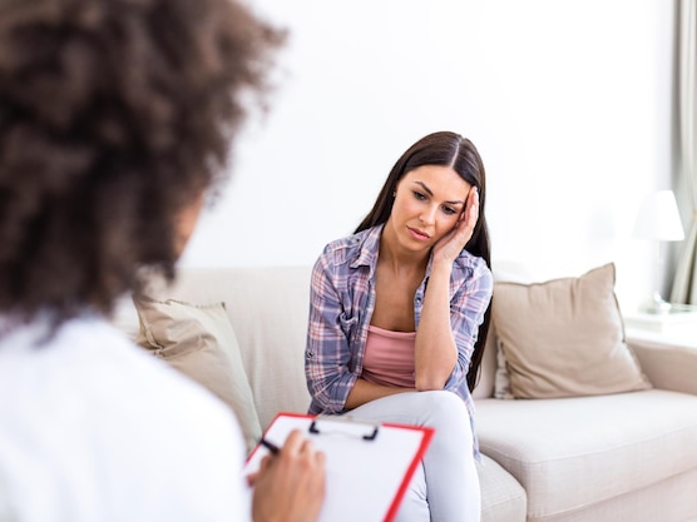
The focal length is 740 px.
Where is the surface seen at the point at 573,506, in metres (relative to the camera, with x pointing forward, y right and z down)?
(1.92, 0.59, 0.64)

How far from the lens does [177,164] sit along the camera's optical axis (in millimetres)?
542

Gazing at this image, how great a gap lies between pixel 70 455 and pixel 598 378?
224cm

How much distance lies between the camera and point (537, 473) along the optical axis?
184 cm

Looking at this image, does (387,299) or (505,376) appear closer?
(387,299)

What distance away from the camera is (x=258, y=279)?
2.14 meters

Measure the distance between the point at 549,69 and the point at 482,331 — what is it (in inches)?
68.3

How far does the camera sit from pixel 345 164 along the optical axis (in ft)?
8.63

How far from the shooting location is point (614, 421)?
6.97 ft

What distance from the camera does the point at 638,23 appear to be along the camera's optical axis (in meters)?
3.66

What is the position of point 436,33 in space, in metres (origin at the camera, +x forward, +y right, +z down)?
(2.87, 0.34, -0.89)

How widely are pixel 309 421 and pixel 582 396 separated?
167cm

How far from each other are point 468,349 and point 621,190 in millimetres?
2196

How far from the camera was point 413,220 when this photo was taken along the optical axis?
1.77 metres

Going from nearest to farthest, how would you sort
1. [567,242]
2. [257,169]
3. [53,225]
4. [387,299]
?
[53,225], [387,299], [257,169], [567,242]

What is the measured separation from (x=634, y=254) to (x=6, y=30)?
3640mm

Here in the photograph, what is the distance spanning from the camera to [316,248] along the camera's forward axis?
2583 mm

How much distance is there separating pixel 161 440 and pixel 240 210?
1906 mm

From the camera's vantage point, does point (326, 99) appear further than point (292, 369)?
Yes

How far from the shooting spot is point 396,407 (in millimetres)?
1516

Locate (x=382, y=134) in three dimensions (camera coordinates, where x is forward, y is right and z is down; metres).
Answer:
(2.73, 0.13, -0.47)

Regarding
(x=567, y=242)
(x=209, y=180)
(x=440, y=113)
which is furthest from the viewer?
(x=567, y=242)
